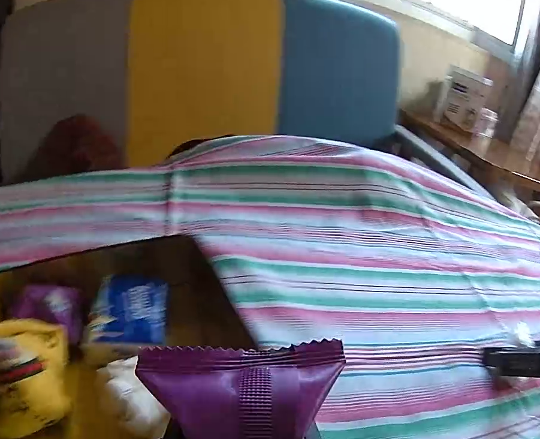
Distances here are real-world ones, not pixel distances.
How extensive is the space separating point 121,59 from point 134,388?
88.1cm

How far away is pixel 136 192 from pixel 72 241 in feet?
0.39

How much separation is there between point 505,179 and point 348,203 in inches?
29.74

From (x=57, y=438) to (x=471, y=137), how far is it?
1.42 meters

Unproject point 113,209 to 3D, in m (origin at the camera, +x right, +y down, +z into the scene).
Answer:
(-0.183, -0.019, 0.410)

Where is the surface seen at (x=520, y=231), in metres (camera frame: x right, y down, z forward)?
(0.489, -0.010, 0.605)

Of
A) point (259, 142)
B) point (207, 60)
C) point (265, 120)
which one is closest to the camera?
point (259, 142)

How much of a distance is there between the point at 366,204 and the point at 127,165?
26.35 inches

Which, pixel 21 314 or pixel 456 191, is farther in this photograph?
pixel 456 191

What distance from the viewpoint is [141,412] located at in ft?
0.56

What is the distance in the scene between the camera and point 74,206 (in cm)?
40.9

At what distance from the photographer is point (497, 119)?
4.884 ft

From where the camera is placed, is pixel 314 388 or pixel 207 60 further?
pixel 207 60

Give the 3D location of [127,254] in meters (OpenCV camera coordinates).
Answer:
(-0.110, 0.024, 0.271)

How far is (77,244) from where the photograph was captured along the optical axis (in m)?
0.35

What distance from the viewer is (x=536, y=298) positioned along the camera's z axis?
419 millimetres

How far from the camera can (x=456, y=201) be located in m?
0.58

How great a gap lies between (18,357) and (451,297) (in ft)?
1.34

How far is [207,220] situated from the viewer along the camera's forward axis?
1.356 feet

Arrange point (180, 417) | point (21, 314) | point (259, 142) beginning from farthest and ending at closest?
point (259, 142) → point (21, 314) → point (180, 417)

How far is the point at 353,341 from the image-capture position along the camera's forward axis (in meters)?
0.29

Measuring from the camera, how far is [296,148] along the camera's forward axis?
552mm

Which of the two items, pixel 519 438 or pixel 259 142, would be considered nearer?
pixel 519 438
